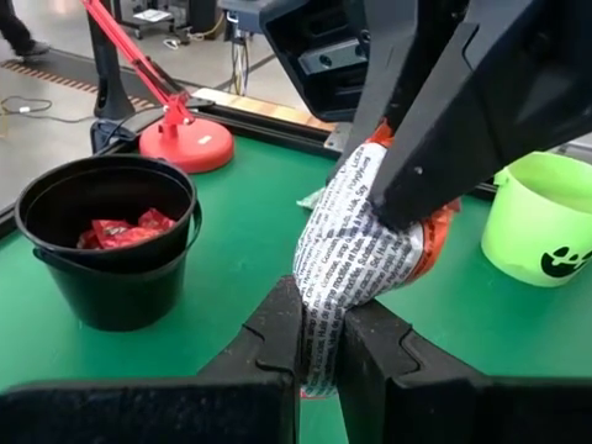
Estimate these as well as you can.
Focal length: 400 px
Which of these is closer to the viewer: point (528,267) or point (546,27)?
Point (546,27)
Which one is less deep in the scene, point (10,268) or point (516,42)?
Point (516,42)
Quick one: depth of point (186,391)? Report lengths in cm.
3.4 cm
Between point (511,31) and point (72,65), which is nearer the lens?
Point (511,31)
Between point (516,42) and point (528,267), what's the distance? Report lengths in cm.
46.2 cm
